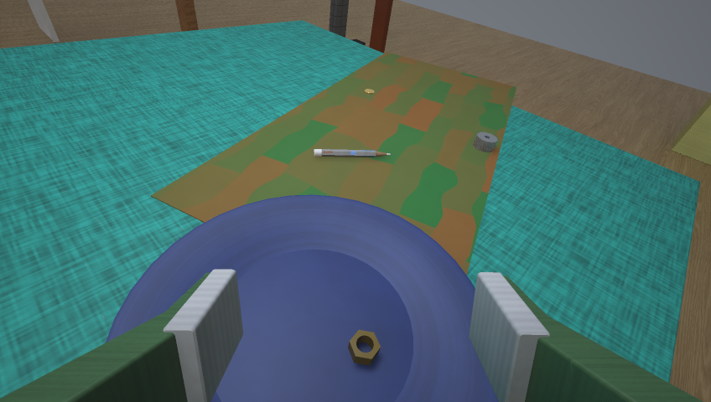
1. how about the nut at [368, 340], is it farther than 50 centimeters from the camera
No.
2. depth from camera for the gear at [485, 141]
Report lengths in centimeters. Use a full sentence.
In this image, the depth of the gear at [485, 141] is roughly 47.9 centimeters.
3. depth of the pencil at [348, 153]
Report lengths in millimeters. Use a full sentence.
Looking through the camera, the pencil at [348, 153] is about 427 millimeters away.
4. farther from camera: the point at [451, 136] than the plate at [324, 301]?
Yes.
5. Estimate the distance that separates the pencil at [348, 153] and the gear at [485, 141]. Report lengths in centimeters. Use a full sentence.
The segment joining the pencil at [348, 153] and the gear at [485, 141] has a length of 20.5 centimeters.
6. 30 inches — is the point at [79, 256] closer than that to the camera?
Yes.
